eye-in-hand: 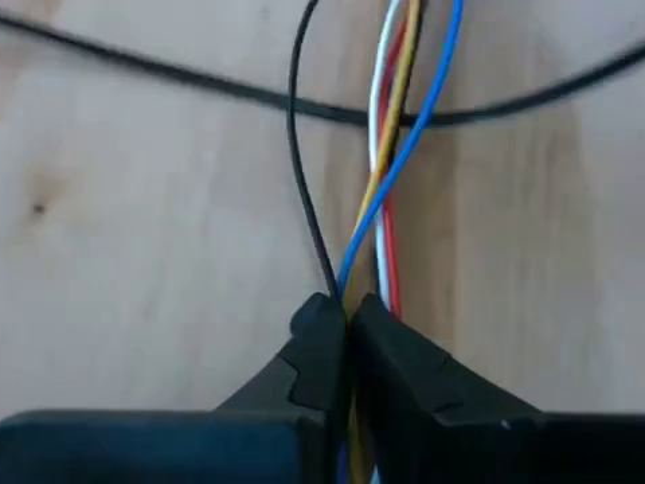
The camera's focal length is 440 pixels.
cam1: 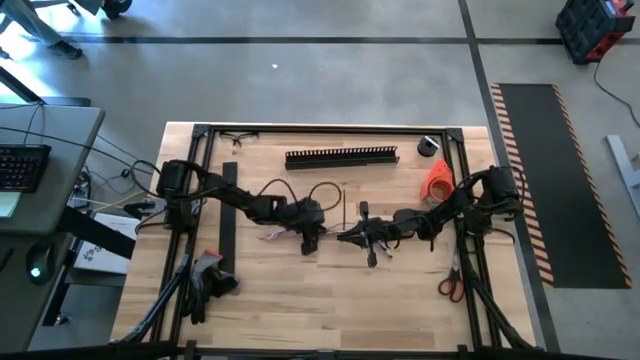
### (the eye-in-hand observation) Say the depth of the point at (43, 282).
8.7 centimeters

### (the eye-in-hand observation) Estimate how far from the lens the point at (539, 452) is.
3.6 centimeters

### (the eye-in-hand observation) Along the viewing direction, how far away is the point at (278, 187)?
10.2 centimeters

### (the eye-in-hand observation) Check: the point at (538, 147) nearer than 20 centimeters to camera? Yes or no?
Yes

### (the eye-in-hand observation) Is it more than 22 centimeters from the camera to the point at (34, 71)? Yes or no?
No

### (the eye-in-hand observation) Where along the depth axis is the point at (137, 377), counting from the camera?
8.3 centimeters

